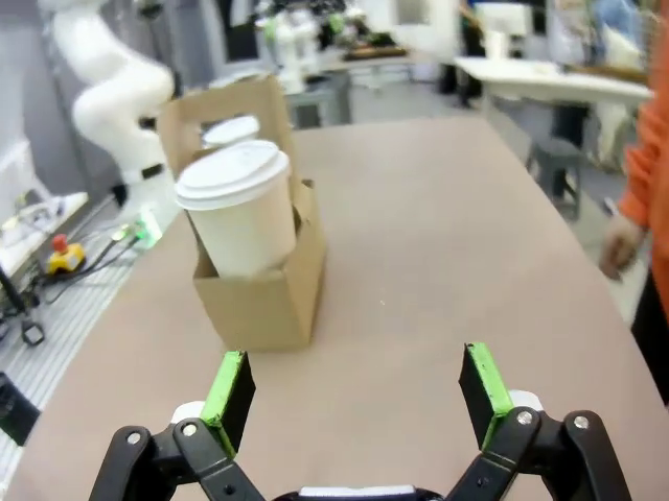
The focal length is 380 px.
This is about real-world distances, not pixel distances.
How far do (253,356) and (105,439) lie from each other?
0.168 metres

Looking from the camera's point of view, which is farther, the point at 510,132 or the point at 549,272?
the point at 510,132

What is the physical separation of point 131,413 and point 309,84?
7.722 feet

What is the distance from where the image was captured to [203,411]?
10.7 cm

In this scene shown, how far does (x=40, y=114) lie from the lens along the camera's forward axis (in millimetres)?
2489

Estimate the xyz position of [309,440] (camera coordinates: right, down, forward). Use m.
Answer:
(-0.019, 0.137, 0.265)

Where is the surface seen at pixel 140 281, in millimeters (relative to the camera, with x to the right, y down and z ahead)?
(-269, 31, 481)

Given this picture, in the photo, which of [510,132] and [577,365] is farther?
[510,132]

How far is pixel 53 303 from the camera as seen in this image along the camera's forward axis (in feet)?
2.356

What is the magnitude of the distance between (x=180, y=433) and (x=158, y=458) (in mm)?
10

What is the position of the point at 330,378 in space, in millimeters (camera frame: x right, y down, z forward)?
(-3, 100, 310)

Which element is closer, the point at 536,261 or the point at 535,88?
the point at 536,261

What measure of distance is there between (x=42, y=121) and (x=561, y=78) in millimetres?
3841

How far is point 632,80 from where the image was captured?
1.313m

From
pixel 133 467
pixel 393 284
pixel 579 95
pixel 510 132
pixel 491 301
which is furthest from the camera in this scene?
pixel 510 132

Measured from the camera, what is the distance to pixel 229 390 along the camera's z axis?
0.387 feet

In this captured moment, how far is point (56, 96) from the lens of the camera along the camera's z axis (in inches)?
104.01

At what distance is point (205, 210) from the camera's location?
0.264 m

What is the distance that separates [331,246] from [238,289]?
0.186 meters

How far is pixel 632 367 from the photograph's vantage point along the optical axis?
0.248 metres

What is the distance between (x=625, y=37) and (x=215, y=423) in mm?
2998

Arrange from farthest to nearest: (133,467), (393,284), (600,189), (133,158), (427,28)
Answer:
1. (427,28)
2. (600,189)
3. (133,158)
4. (393,284)
5. (133,467)

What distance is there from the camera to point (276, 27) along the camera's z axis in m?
1.814
